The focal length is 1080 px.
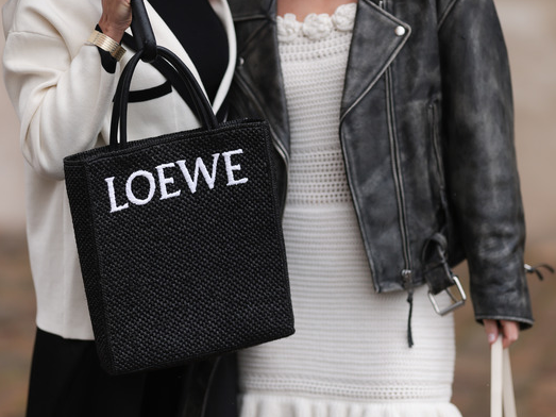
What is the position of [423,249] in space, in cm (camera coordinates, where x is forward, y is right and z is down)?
(254, 34, 10)

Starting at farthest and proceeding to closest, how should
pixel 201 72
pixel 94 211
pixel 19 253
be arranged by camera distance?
pixel 19 253
pixel 201 72
pixel 94 211

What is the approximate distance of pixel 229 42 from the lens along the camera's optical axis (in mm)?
2543

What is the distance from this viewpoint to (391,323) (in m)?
2.56

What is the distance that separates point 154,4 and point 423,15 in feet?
2.03

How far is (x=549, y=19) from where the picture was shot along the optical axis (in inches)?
254

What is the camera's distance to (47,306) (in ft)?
8.21

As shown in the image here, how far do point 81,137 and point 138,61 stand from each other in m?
0.20

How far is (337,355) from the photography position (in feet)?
8.55

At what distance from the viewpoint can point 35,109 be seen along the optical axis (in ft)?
7.40

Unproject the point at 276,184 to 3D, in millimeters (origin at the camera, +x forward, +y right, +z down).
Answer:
(2517, -2, -56)

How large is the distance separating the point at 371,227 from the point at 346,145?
20 centimetres

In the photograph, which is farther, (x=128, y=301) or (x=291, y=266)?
(x=291, y=266)

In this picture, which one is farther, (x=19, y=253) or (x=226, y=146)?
(x=19, y=253)

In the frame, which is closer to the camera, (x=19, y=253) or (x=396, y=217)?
(x=396, y=217)

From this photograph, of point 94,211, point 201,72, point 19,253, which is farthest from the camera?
point 19,253

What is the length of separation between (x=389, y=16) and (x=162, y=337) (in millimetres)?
911

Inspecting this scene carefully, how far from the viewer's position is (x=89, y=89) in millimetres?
2176

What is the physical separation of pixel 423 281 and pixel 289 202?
1.23 feet

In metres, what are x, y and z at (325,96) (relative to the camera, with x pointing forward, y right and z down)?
(2.55, 0.11, -0.26)

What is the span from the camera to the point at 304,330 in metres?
2.65

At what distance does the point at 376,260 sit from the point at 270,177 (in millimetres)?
406

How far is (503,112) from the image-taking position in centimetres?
251
